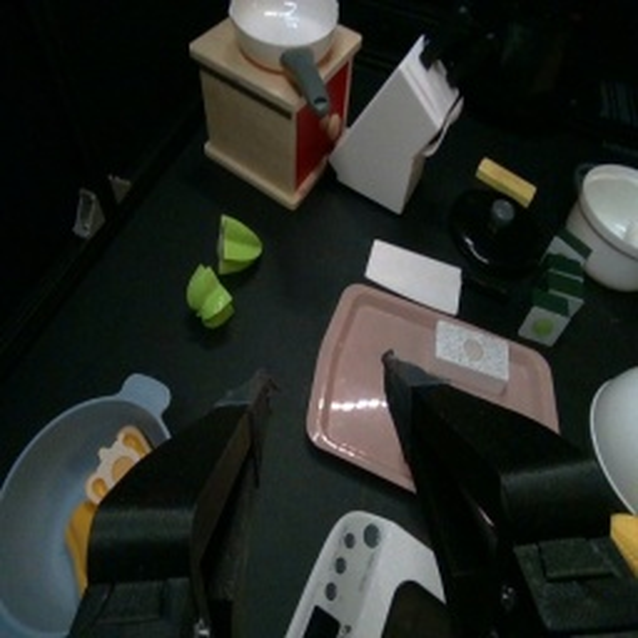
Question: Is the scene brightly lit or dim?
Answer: It is dim, with a dark surface and dark surroundings.

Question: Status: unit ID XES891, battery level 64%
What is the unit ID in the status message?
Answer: XES891

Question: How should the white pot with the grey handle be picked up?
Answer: Grip it by its handle

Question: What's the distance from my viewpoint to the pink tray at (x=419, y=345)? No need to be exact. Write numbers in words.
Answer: thirty-nine centimetres

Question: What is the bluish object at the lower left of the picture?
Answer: A bowl with a tab handle

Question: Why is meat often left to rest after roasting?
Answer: Resting helps the meat keep more of its juices when it is sliced.

